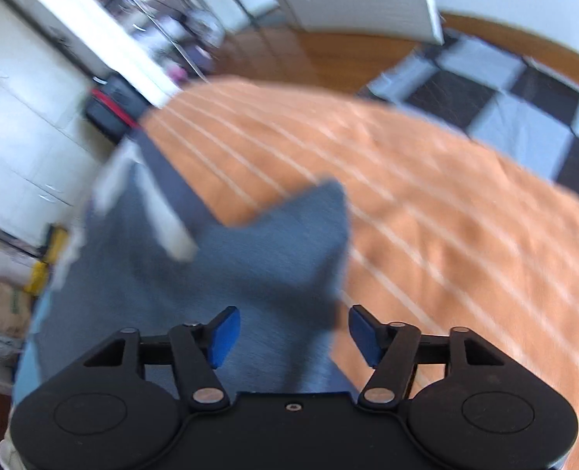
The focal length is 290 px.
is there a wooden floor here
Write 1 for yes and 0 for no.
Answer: 1
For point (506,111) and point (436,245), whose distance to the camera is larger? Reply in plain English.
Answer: point (506,111)
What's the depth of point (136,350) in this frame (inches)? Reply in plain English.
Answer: Roughly 2.8 in.
